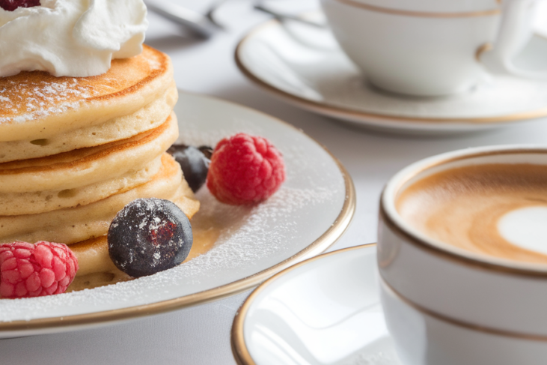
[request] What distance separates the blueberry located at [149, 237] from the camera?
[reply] roughly 0.310m
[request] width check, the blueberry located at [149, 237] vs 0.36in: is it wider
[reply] yes
